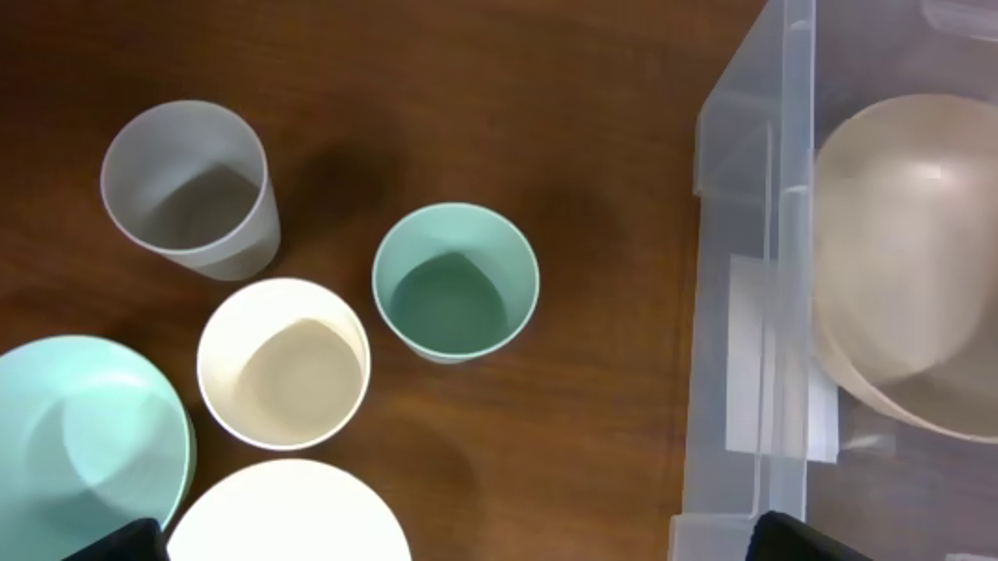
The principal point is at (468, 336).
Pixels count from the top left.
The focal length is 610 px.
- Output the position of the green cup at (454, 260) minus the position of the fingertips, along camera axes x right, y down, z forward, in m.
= (-0.006, -0.078, 0.257)
